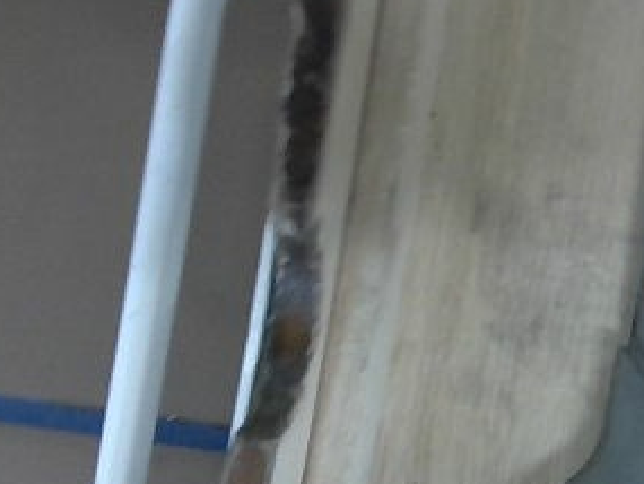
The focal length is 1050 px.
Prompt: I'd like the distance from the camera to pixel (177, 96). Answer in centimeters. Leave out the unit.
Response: 23.7

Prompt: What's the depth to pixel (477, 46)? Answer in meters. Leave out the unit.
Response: 0.260

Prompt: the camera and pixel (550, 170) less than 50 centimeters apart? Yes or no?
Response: Yes.

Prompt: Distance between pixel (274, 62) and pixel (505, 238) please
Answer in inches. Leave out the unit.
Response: 5.9

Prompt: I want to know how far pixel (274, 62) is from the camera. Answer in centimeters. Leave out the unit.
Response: 37.9

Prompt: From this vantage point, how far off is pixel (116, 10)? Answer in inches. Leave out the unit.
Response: 15.1

